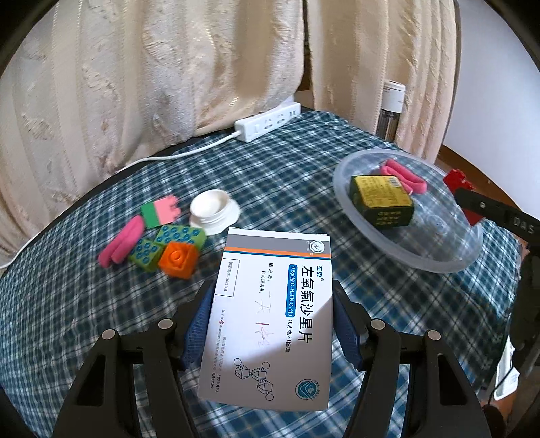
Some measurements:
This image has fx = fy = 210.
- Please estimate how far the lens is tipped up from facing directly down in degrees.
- approx. 44°
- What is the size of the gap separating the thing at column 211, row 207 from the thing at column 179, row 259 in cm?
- approx. 4 centimeters
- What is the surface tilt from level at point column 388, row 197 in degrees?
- approx. 6°
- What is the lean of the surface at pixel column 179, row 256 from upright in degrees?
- approx. 85°
